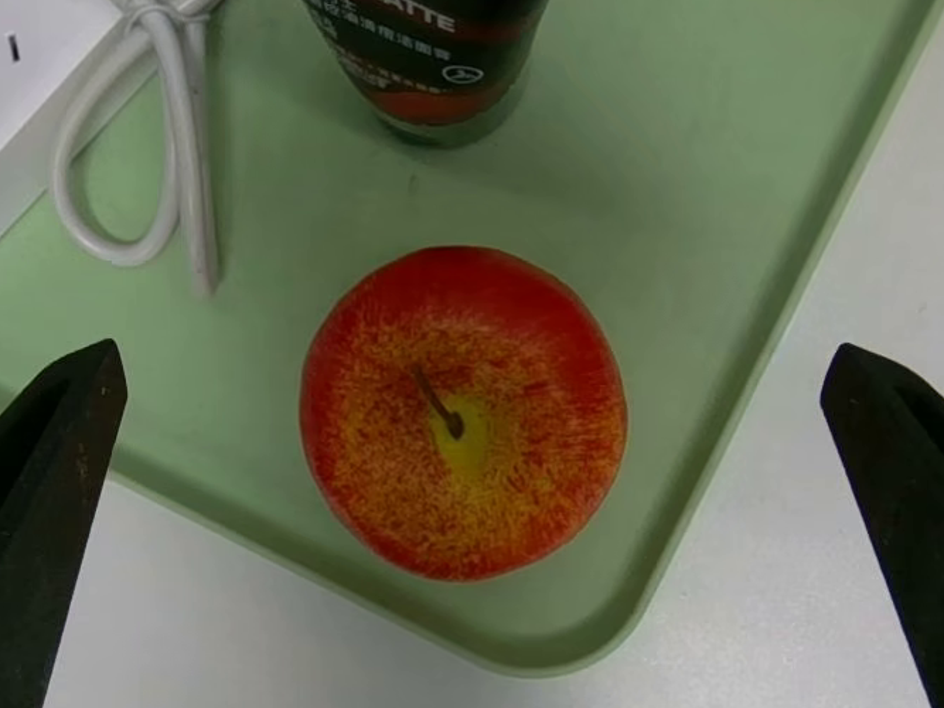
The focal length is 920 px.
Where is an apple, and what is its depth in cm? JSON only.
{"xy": [462, 383], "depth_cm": 19.9}
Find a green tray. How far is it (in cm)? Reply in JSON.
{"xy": [745, 7], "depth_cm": 24.9}
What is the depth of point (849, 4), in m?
0.245
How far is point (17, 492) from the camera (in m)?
0.090
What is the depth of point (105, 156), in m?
0.280
